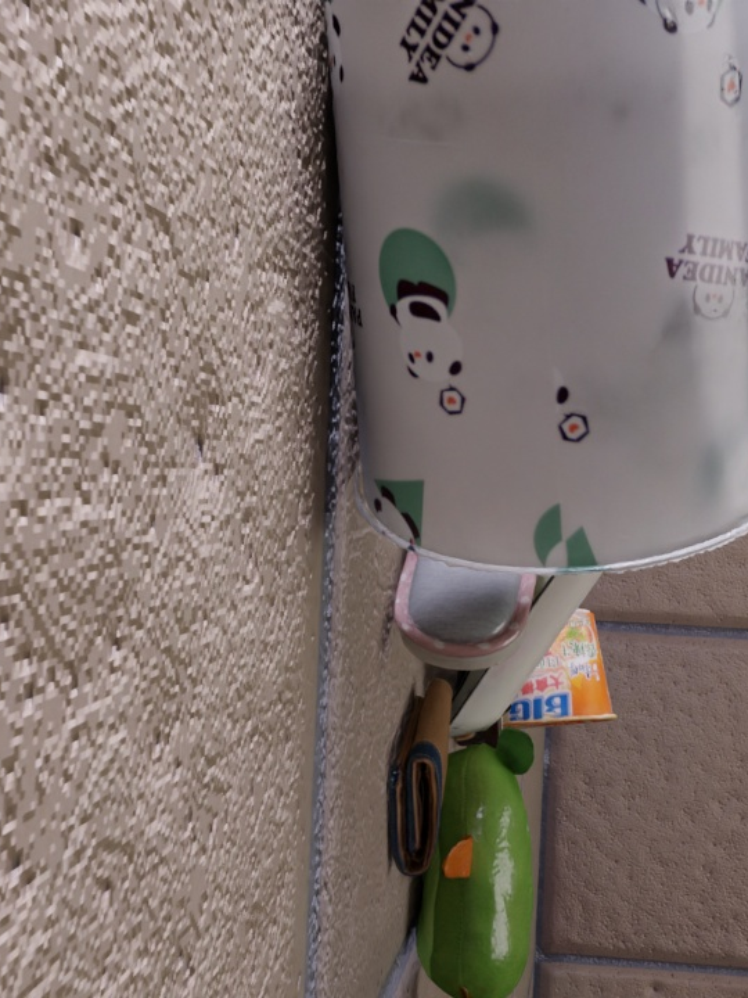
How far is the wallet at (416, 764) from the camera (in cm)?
86.5
